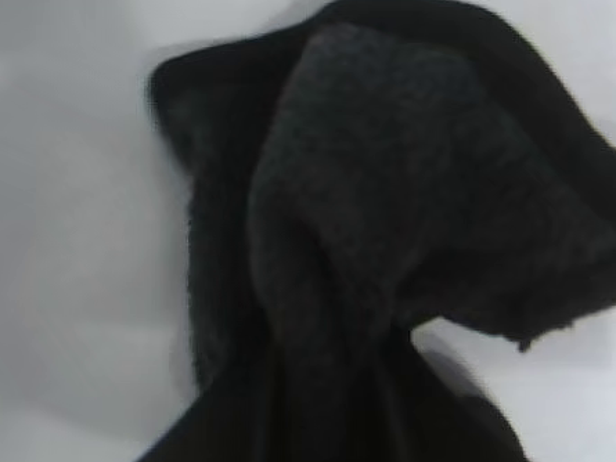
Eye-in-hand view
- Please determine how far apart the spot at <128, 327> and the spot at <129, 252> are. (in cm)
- Roughly 1.7 centimetres in a straight line.
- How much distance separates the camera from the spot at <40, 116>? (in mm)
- Around 150 millimetres.
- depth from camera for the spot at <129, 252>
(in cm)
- Looks like 15.4 centimetres.
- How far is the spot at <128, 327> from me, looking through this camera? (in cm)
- 15.7 centimetres, roughly.
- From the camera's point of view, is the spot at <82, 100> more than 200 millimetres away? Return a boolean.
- False
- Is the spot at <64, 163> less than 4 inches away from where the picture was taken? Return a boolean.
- False
